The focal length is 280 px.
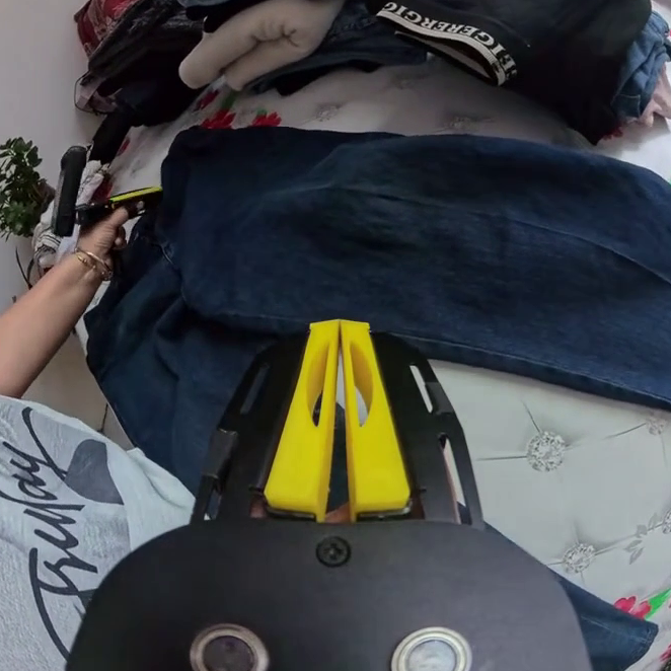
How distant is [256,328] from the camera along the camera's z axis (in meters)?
0.262

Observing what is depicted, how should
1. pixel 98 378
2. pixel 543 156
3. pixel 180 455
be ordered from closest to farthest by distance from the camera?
pixel 543 156 < pixel 180 455 < pixel 98 378

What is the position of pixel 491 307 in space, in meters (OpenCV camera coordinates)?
(0.118, -0.021, 0.197)

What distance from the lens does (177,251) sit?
12.23 inches

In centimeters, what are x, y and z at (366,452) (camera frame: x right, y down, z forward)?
(0.8, 3.0, 6.9)

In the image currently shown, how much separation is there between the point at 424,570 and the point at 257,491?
0.041 meters

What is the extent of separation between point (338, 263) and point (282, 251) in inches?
2.19

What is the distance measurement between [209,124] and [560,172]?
1.860ft

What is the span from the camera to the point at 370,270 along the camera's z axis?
230 millimetres

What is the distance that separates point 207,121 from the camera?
1.419 feet

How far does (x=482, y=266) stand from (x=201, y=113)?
24.85 inches

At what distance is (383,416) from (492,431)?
163 mm

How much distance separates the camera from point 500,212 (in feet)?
0.609

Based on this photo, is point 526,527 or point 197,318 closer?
point 526,527

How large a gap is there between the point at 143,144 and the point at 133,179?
5.71 inches

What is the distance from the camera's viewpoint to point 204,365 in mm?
293

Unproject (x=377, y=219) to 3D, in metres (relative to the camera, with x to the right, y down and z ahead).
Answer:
(0.035, -0.095, 0.222)

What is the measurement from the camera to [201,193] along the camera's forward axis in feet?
1.034

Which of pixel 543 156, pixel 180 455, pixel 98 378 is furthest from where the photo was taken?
pixel 98 378

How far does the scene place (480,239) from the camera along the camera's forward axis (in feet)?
0.641

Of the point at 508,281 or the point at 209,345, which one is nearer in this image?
the point at 508,281

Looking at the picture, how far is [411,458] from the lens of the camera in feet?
0.219

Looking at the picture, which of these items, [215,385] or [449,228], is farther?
[215,385]
